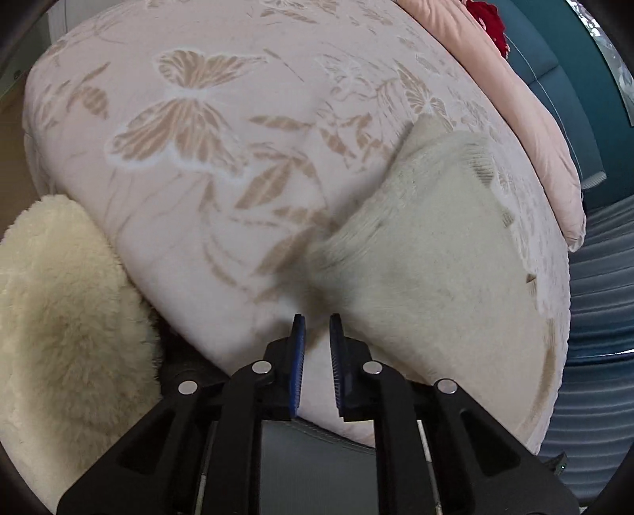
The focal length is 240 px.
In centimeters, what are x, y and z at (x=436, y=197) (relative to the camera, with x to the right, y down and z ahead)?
(9.9, -5.0, 18.0)

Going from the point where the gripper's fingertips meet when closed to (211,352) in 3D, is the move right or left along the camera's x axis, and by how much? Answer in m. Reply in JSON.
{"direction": "left", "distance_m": 0.056}

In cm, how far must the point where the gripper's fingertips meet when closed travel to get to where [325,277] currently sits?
2.6

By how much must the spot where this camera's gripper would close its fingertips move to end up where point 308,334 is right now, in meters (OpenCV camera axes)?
(-0.004, 0.009, 0.005)

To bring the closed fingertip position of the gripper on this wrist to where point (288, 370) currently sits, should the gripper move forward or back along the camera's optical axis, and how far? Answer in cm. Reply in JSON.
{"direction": "back", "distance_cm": 5.3}

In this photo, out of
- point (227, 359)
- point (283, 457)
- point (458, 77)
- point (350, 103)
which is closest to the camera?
point (227, 359)

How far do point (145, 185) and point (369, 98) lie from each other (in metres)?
0.212

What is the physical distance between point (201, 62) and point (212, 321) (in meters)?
0.184

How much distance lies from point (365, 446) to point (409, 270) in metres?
0.165

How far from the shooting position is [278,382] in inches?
2.88

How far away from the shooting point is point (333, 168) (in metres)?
0.158

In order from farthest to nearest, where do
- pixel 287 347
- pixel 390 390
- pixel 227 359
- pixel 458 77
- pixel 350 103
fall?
1. pixel 458 77
2. pixel 350 103
3. pixel 227 359
4. pixel 287 347
5. pixel 390 390

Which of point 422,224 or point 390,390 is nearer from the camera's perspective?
point 390,390

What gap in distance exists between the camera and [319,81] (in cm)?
17.4

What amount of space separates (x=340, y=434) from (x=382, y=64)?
410 mm

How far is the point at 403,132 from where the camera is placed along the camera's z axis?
215 mm

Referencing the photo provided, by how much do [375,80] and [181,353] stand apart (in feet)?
1.028

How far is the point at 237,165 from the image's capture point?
0.421 ft

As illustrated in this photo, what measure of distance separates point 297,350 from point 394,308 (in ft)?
0.267

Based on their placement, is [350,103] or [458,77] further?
[458,77]

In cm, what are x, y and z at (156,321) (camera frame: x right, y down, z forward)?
(-9.4, 3.7, 11.7)

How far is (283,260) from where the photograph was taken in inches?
5.26

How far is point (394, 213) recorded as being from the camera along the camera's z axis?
0.508 feet

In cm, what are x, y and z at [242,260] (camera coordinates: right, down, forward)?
(-3.9, 0.1, 12.4)

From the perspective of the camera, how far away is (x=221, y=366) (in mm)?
118

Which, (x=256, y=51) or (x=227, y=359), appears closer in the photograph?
(x=227, y=359)

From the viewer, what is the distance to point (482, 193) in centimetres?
23.2
